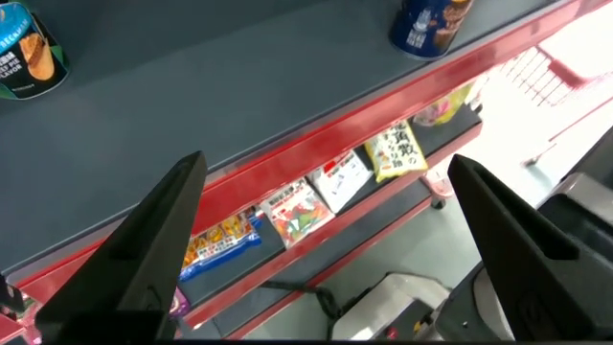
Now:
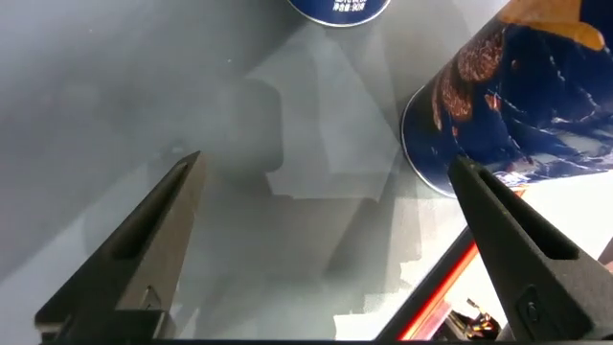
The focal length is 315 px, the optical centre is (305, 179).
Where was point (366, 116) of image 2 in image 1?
[387, 17]
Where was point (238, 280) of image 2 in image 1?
[319, 53]
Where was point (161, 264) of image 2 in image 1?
on the gripper
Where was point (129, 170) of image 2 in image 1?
[280, 12]
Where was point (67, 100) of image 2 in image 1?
out of view
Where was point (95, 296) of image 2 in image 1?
on the gripper
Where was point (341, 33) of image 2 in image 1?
out of view
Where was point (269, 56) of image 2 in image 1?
out of view
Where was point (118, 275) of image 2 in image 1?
on the gripper
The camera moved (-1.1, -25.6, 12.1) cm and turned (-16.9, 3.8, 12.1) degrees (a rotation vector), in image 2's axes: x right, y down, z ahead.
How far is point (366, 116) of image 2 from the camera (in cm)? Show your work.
Same point in image 1: (387, 17)
Lens distortion: small
Without the rotation = (387, 17) rotated by (16.9, -3.8, -12.1) degrees = (327, -139)
Disparity in y = -139 - 116 = -255 px
Pixels from centre = -139 - 179 = -318 px
Depth = (focal length * move down - pixels from centre * move ahead) / disparity = (315 * (-25.6) - (-318) * 12.1) / (-255) = (-8064 - (-3847.8)) / (-255) = -4216.2 / (-255) = 16.5 cm
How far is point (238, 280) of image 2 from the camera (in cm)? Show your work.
Same point in image 1: (319, 53)
Lens distortion: small
Without the rotation = (319, 53) rotated by (16.9, -3.8, -12.1) degrees = (256, -71)
Disparity in y = -71 - 280 = -351 px
Pixels from centre = -71 - 179 = -250 px
Depth = (focal length * move down - pixels from centre * move ahead) / disparity = (315 * (-25.6) - (-250) * 12.1) / (-351) = (-8064 - (-3025)) / (-351) = -5039 / (-351) = 14.4 cm
